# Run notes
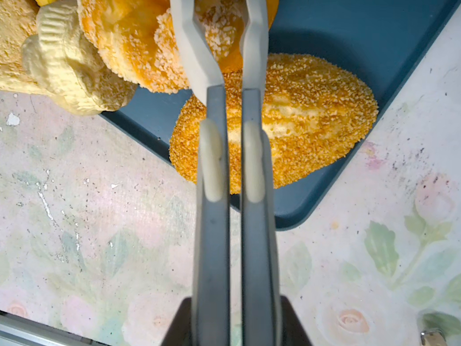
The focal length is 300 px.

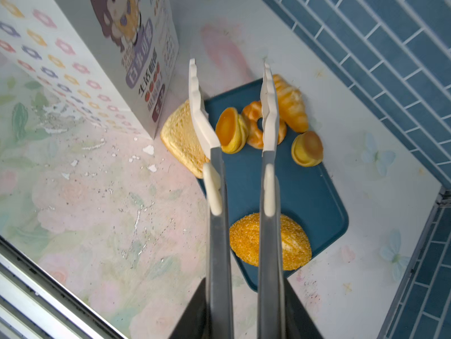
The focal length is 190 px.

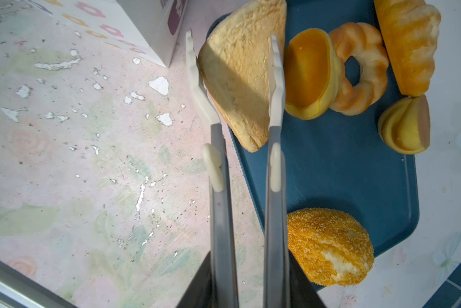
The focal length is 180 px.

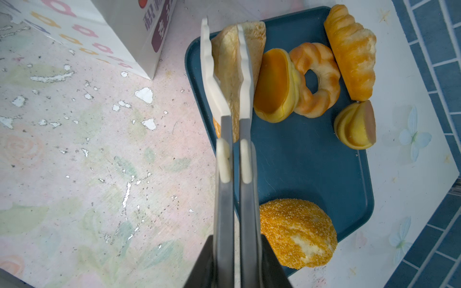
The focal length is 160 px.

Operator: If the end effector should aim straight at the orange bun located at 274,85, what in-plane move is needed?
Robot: Right: 5.0 cm, up: 6.6 cm
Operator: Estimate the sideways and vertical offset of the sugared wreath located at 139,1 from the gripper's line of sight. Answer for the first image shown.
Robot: Left: 4.6 cm, up: 7.8 cm
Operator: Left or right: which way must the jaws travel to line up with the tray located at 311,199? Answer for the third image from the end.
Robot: Right
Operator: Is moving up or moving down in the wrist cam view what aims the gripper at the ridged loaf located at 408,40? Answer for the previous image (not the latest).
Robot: Up
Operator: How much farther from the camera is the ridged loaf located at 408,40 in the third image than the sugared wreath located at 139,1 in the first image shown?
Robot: 4.3 cm
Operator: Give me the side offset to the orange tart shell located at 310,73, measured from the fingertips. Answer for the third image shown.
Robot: Right: 6.5 cm
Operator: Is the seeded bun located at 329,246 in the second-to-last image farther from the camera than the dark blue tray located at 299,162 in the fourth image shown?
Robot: Nope
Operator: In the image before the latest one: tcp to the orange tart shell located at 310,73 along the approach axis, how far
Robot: 13.1 cm
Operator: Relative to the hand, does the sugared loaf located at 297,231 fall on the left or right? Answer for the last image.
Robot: Right
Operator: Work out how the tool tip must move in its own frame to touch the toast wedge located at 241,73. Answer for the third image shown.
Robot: Left: 0.2 cm, up: 8.0 cm, forward: 8.6 cm
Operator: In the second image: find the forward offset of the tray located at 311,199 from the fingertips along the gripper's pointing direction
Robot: 30.4 cm
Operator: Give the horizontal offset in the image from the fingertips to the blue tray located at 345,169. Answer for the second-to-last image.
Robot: Right: 15.3 cm
